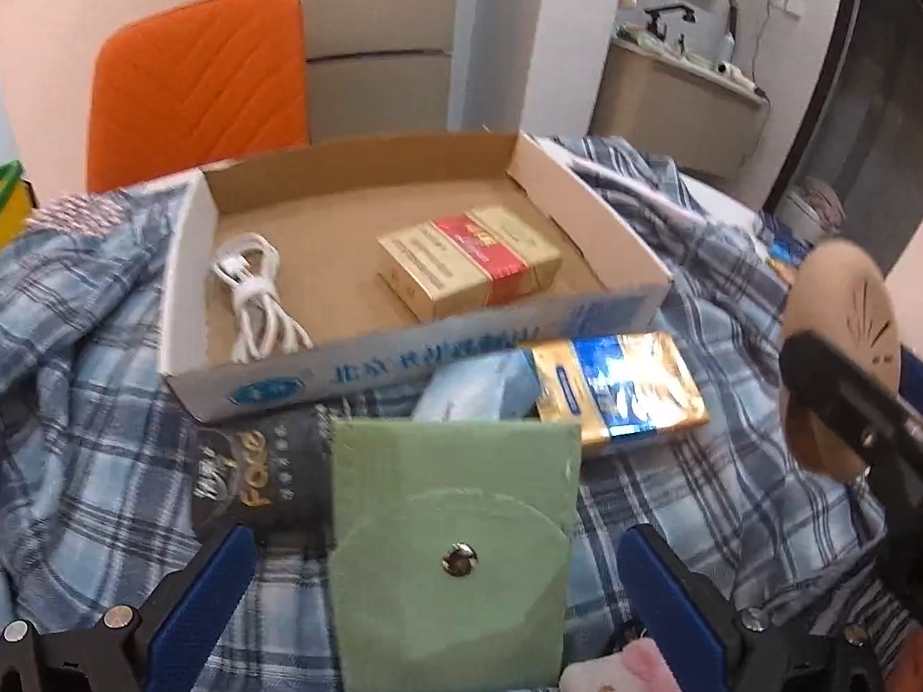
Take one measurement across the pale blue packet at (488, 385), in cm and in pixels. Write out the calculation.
Real size ~ 4.3 cm
Opposite edges: (426, 388), (539, 384)
Size in the image = sqrt((539 - 426)**2 + (388 - 384)**2) = 113 px
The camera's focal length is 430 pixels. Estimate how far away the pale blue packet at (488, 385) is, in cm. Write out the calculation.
Depth = focal length * real size / size in the image = 430 * 4.3 / 113 = 16.4 cm
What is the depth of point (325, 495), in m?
0.136
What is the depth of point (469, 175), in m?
0.300
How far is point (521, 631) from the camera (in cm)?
11.2
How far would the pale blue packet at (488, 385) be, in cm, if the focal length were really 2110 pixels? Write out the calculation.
Depth = focal length * real size / size in the image = 2110 * 4.3 / 113 = 80.3 cm
